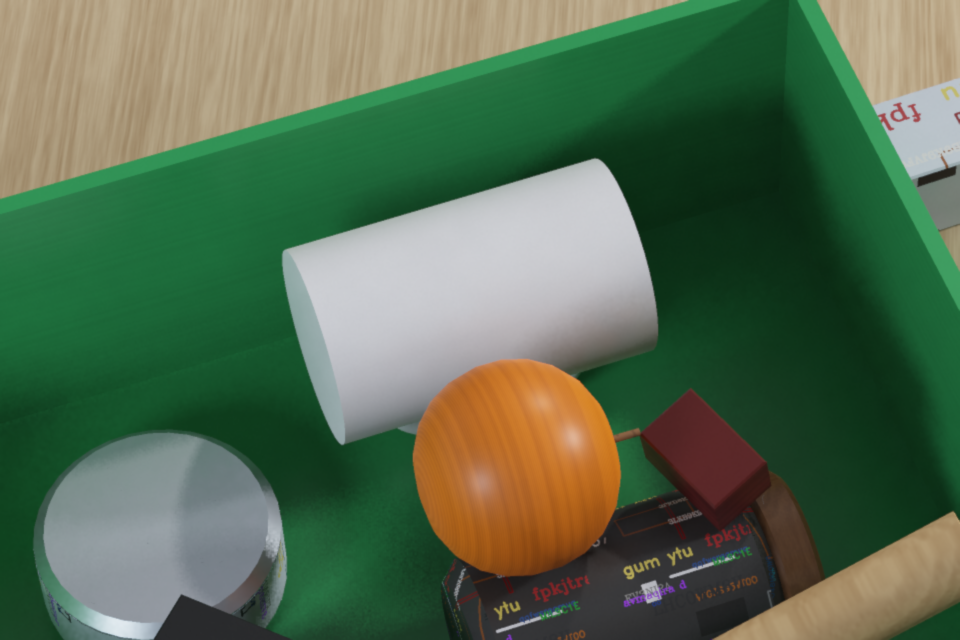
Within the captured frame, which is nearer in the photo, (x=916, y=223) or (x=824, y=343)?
(x=916, y=223)

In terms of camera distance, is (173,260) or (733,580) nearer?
(733,580)

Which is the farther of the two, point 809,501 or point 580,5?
point 580,5

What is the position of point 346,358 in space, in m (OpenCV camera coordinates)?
(-0.044, 0.013, 1.263)

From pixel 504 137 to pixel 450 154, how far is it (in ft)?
0.066

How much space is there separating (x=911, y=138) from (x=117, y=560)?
330 millimetres

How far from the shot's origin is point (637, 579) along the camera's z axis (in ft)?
4.076

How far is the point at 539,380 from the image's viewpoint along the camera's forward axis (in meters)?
1.214

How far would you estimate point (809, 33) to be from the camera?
51.81 inches

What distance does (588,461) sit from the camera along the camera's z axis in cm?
120.6

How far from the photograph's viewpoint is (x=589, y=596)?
123.9 cm

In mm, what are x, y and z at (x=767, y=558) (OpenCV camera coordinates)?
(95, 78, 1251)

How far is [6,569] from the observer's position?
1.331 m

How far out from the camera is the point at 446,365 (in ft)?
4.176

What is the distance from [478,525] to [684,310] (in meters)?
0.208

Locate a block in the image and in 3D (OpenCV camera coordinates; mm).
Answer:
(705, 459), at (73, 45, 1236)

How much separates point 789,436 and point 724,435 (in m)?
0.119

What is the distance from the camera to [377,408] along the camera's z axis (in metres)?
1.275

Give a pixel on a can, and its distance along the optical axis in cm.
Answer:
[158,536], 129.6 cm
